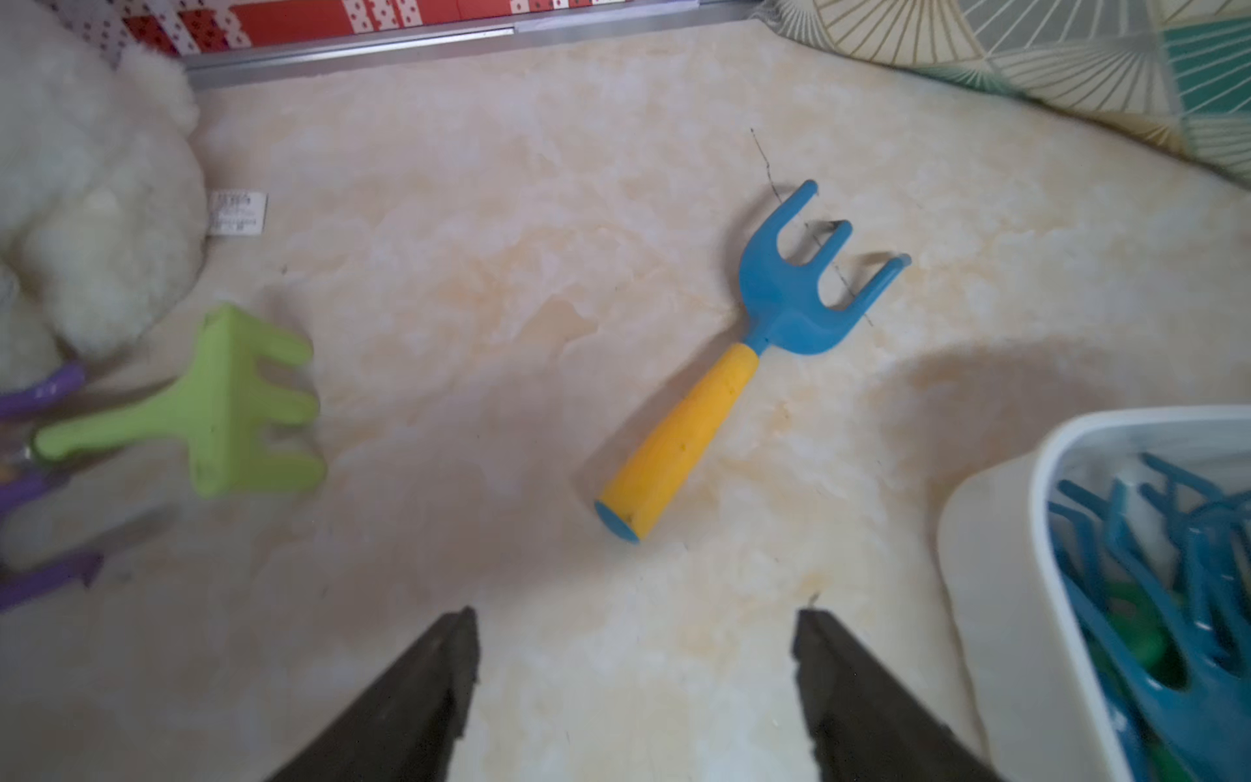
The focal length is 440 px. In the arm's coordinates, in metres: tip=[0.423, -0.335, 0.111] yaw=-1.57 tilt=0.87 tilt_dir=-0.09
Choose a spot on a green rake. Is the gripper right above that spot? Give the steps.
Green rake: pixel (229, 405)
Where the gripper would land: (610, 609)
Gap right in the image ≈ -0.151 m
Gap up in the image ≈ 0.070 m
Image right, in the arm's axes = (cos(yaw), sin(yaw)) = (cos(-1.57), sin(-1.57)) = (0.001, -1.000)
Image up, in the arm's axes = (-sin(yaw), cos(yaw)) = (1.000, 0.001)
Move = gap right × image right + gap up × image up = -0.151 × (0.001, -1.000) + 0.070 × (1.000, 0.001) = (0.070, 0.151) m
New position = tip + move = (0.423, -0.335) + (0.070, 0.151) = (0.493, -0.184) m
Length of the move = √(0.070² + 0.151²) = 0.166 m
Lined up (within 0.02 m)? 0.166 ≥ 0.02, so no
